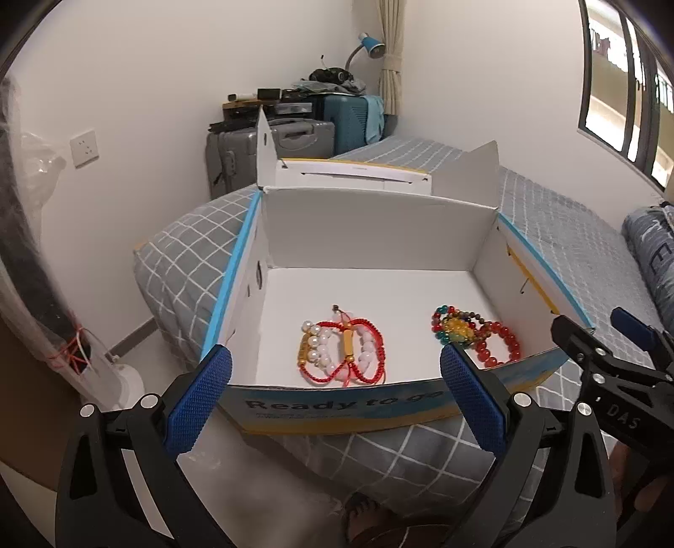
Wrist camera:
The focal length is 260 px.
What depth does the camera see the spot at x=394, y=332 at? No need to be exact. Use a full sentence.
In this image, the depth of the spot at x=394, y=332 is roughly 11 inches.
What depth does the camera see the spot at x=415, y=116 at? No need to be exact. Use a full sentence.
In this image, the depth of the spot at x=415, y=116 is roughly 45 inches.
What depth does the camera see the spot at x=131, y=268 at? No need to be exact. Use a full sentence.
In this image, the depth of the spot at x=131, y=268 is roughly 28 inches.
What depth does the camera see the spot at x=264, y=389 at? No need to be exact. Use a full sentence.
In this image, the depth of the spot at x=264, y=389 is roughly 5 inches.
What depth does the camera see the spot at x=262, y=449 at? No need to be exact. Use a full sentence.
In this image, the depth of the spot at x=262, y=449 is roughly 25 inches.
